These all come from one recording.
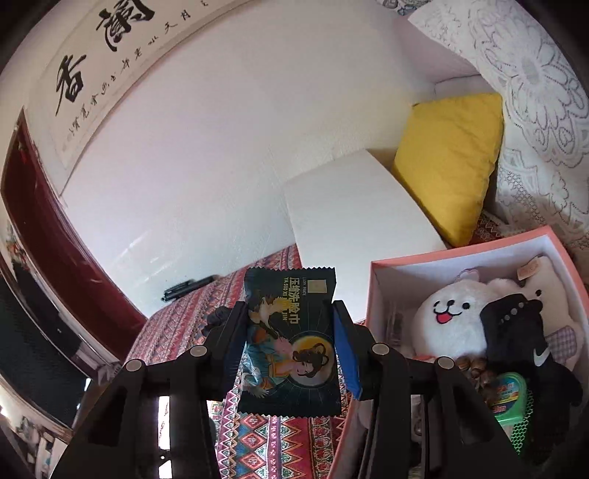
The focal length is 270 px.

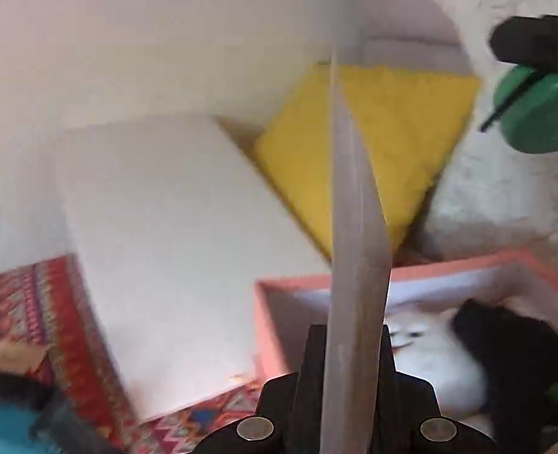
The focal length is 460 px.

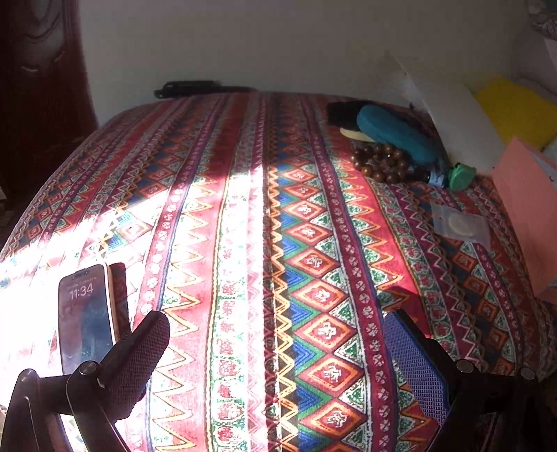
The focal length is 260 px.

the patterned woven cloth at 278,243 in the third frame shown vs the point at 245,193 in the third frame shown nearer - The patterned woven cloth at 278,243 in the third frame shown.
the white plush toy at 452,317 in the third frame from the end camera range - 24cm.
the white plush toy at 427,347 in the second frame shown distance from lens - 35cm.
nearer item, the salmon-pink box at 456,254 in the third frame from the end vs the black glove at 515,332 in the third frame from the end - The black glove.
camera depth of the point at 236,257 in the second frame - 58cm.
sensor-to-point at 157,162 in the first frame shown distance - 69cm.
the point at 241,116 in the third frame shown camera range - 51cm.
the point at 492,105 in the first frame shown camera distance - 34cm.
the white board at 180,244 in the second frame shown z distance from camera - 58cm.
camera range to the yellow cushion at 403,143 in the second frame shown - 63cm.
